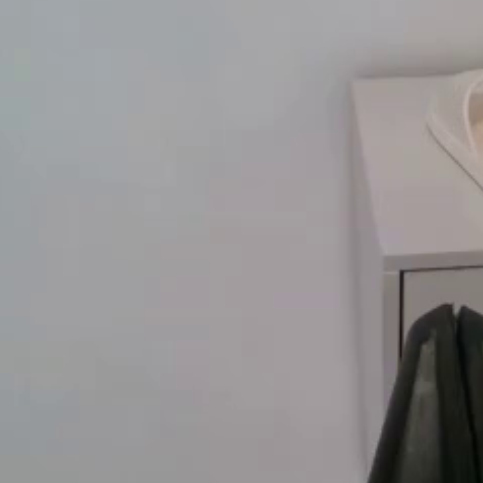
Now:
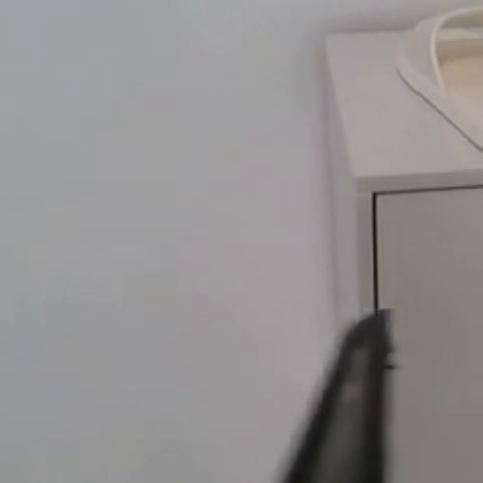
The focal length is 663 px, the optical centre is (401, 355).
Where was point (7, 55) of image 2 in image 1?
[32, 96]
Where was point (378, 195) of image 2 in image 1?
[406, 273]
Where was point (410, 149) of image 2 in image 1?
[442, 224]
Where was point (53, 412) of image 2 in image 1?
[71, 442]
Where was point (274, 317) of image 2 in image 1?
[295, 354]
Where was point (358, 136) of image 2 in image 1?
[387, 209]
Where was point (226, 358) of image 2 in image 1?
[245, 392]
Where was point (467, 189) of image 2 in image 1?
out of view
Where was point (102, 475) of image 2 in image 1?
out of view
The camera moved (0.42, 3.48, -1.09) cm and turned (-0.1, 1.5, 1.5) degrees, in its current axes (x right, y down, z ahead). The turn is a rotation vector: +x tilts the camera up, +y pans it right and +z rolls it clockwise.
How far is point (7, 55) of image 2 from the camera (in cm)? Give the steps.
Same point in image 1: (32, 96)
Lens distortion: small
Corrected for the turn = (32, 96) rotated by (0.1, -1.5, -1.5) degrees = (2, 101)
Disparity in y = 101 - 55 = 46 px
Pixels from centre = 101 - 355 = -254 px
Depth = (focal length * move down - pixels from centre * move ahead) / disparity = (663 * 3.48 - (-254) * (-1.09)) / 46 = (2307.24 - 276.86) / 46 = 2030.38 / 46 = 44.1 cm
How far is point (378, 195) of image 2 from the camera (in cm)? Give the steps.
Same point in image 1: (406, 273)
Lens distortion: small
Corrected for the turn = (406, 273) rotated by (0.1, -1.5, -1.5) degrees = (386, 272)
Disparity in y = 272 - 195 = 77 px
Pixels from centre = 272 - 355 = -83 px
Depth = (focal length * move down - pixels from centre * move ahead) / disparity = (663 * 3.48 - (-83) * (-1.09)) / 77 = (2307.24 - 90.47) / 77 = 2216.77 / 77 = 28.8 cm
